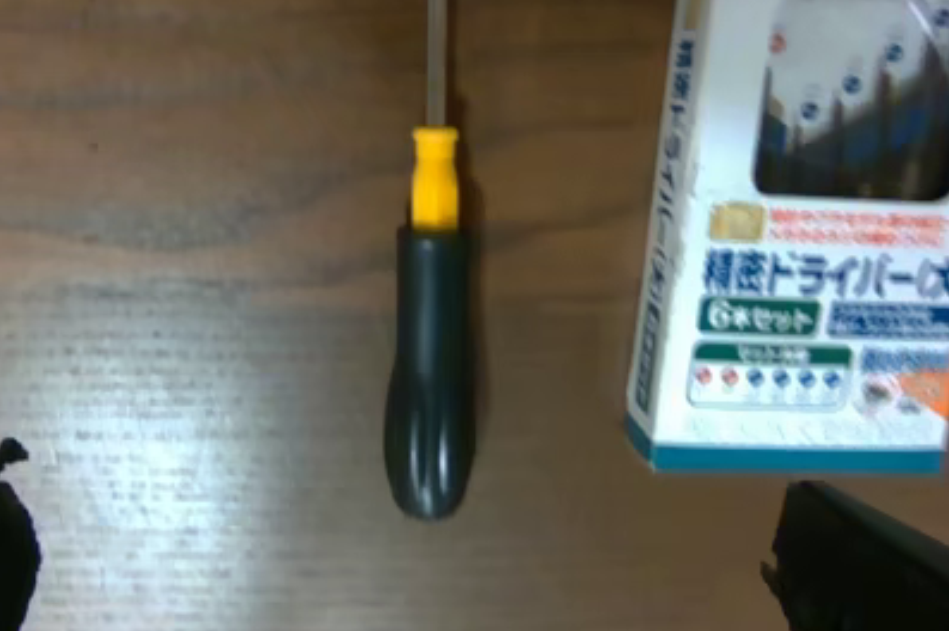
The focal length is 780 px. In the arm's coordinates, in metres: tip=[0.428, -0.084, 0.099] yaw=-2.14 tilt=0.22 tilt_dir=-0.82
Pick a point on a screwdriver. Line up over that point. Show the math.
Screwdriver: at (429, 424)
Spot straight below the gripper: (374, 310)
Offset right in the image ≈ 0.013 m
Offset up in the image ≈ -0.026 m
Image right, in the arm's axes = (cos(yaw), sin(yaw)) = (cos(-2.14), sin(-2.14)) = (-0.539, -0.842)
Image up, in the arm's axes = (-sin(yaw), cos(yaw)) = (0.842, -0.539)
Move = offset right * image right + offset up * image up = 0.013 * (-0.539, -0.842) + (-0.026) * (0.842, -0.539) = (-0.029, 0.003) m
New position = tip + move = (0.428, -0.084) + (-0.029, 0.003) = (0.399, -0.081) m
Distance to move = sqrt((-0.029)^2 + 0.003^2) = 0.029 m
Already lined up (within 0.02 m)? 0.029 >= 0.02, so no
